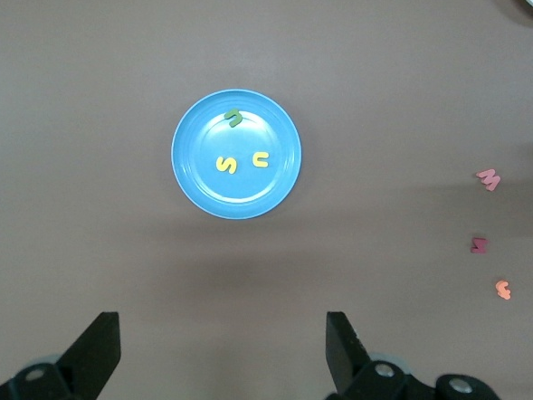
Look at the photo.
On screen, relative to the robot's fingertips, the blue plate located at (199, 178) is higher.
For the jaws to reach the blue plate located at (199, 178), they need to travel 64 mm to the left, 41 mm up and 396 mm forward.
